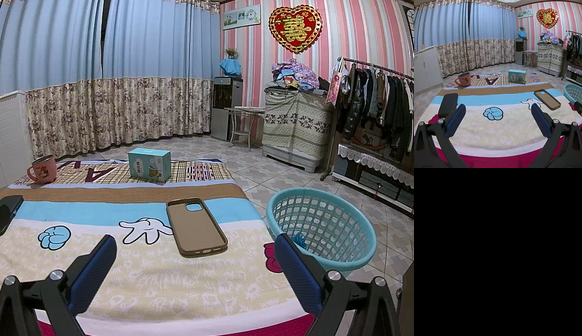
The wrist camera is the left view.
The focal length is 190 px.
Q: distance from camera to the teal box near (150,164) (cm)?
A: 47.2
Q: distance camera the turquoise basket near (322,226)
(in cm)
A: 41.7
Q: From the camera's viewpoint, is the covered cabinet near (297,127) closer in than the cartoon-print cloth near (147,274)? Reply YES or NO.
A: NO
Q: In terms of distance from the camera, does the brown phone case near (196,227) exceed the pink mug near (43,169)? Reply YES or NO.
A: NO
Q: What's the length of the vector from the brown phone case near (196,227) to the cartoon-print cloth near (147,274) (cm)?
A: 12.1
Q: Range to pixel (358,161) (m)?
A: 1.524
